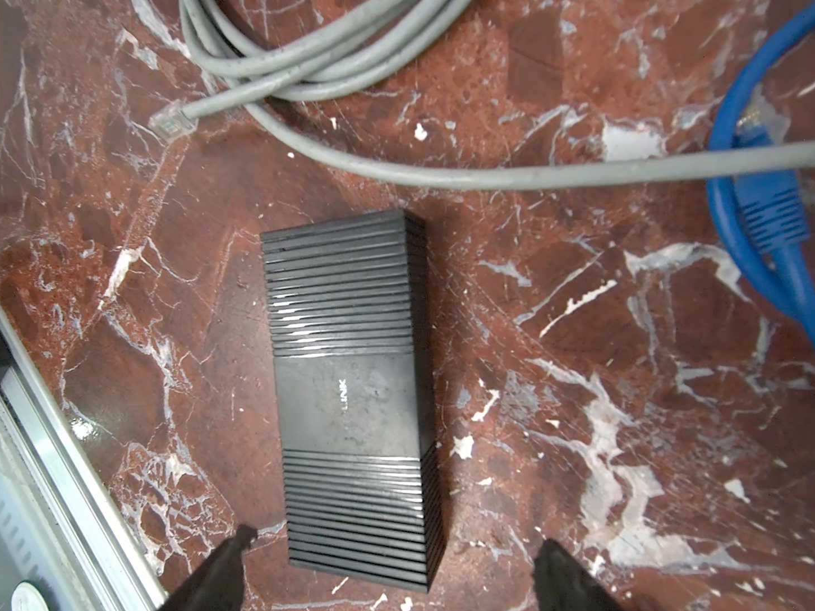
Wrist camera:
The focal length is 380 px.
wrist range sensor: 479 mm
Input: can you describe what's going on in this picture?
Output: a black ridged plastic box is lying on a reddish-brown marble-look surface with white veins. a coiled grey cable is at the top and part of a blue cable is on the right. dark gripper tips show at the bottom, and there's a metallic edge at the lower left.
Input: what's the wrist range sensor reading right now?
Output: the wrist range sensor reads 479 mm.
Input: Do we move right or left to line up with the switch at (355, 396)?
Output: Left
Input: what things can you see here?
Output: a black ridged box, a grey cable, a blue cable, a metallic edge and two dark gripper tips.
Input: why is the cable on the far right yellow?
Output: it's not yellow, it's blue
